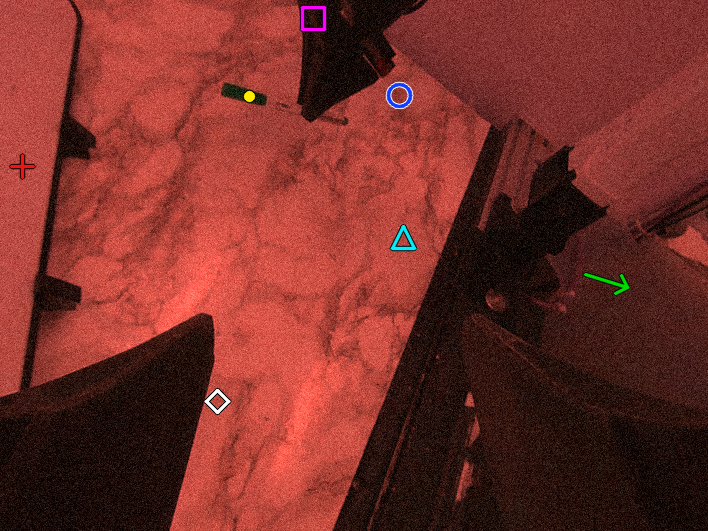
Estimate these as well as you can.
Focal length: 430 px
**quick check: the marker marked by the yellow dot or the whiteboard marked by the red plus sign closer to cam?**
whiteboard

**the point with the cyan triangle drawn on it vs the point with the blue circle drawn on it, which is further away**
point with the blue circle drawn on it

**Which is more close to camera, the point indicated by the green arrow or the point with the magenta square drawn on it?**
point with the magenta square drawn on it

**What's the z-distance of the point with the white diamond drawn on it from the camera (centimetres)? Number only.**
33.2

